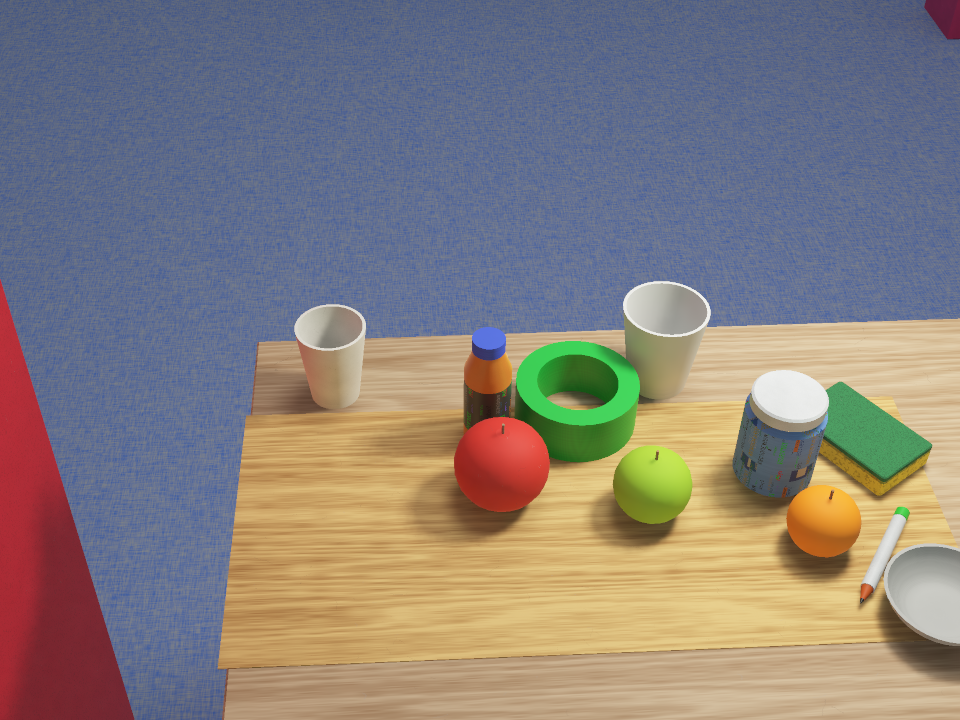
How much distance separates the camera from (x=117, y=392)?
230.3cm

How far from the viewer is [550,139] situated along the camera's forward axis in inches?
116.87

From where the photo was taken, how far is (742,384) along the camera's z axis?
1.239 metres

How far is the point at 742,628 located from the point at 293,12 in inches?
109.06

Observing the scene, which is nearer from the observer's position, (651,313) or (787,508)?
(787,508)

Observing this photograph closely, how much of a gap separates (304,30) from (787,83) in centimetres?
127.3

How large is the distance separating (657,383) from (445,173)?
68.09 inches

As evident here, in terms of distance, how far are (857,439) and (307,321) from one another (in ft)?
1.708

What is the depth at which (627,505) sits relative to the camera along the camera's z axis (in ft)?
3.529

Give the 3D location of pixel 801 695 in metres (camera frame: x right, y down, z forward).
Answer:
(0.250, 0.261, 0.976)

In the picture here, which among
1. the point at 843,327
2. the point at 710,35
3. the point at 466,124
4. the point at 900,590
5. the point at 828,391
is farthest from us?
the point at 710,35

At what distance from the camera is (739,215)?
2.751 meters

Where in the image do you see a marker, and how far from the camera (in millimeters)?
(883,552), 1066 millimeters

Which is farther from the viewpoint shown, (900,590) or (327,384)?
(327,384)

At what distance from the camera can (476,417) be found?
1.143m

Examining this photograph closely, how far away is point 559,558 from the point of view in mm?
1071

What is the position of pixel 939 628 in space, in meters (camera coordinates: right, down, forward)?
(0.373, 0.218, 1.019)

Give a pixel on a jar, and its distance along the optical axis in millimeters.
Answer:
[781,433], 1072 millimeters

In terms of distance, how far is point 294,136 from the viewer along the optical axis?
2.960 m
